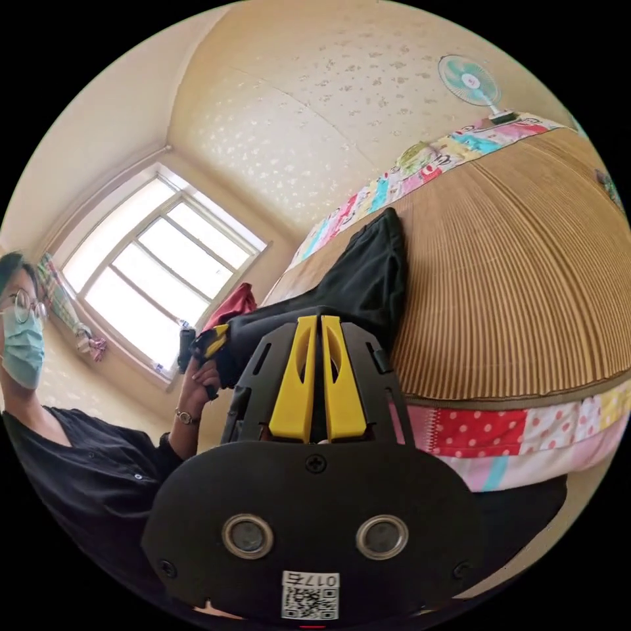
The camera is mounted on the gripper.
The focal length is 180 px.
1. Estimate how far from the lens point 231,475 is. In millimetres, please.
About 39 mm from the camera.
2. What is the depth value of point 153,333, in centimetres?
Estimated at 129.2 cm.
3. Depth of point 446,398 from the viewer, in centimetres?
I'd say 17.6 cm.
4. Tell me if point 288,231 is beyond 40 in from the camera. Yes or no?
yes
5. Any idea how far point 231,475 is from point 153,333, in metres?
Looks like 1.922 m.
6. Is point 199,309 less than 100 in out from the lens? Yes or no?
yes
